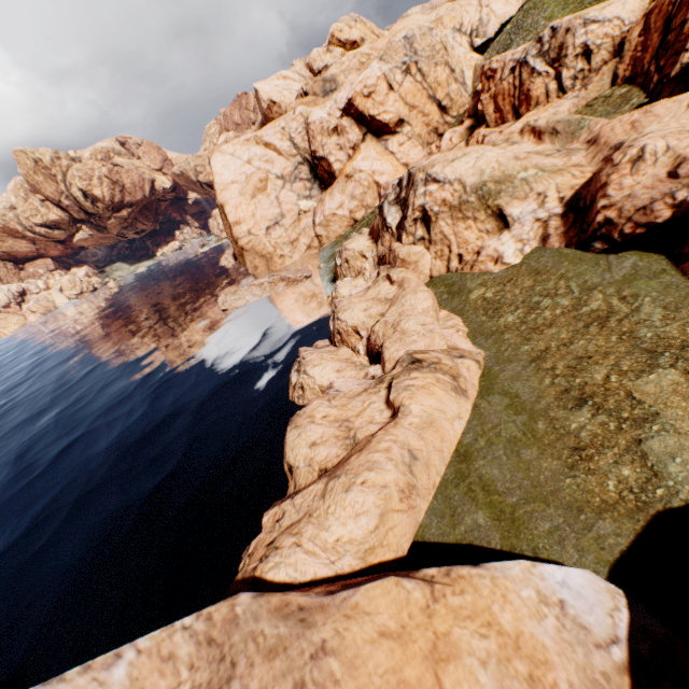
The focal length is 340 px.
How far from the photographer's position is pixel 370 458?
10562 millimetres

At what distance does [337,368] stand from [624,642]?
1671cm

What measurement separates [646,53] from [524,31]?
124 ft

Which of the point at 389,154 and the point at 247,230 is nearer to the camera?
the point at 389,154

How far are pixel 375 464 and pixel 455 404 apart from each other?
5645 millimetres

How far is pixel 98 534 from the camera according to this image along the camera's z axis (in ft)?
63.9

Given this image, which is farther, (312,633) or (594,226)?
(594,226)

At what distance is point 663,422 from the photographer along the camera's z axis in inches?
420

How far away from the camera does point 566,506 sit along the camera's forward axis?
34.3 feet

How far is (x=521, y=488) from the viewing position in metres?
11.6

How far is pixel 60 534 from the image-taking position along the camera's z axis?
20688 mm

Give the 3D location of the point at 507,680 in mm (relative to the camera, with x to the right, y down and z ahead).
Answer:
(3122, 6439, 6594)

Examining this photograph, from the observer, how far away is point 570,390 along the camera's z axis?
1327 cm

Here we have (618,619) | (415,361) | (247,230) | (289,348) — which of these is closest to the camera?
(618,619)

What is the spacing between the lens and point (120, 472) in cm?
2389

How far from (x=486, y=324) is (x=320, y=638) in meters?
16.2

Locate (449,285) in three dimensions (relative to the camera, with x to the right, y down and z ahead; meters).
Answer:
(7.30, -4.08, 23.97)

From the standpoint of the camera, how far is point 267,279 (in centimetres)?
4547

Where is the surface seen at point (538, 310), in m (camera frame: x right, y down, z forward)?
(9.72, -1.70, 17.23)

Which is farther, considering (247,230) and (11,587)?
(247,230)

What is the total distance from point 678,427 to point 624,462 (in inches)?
73.0

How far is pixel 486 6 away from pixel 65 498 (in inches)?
3735

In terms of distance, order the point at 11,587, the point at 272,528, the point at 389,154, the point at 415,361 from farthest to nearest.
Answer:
the point at 389,154 → the point at 11,587 → the point at 415,361 → the point at 272,528
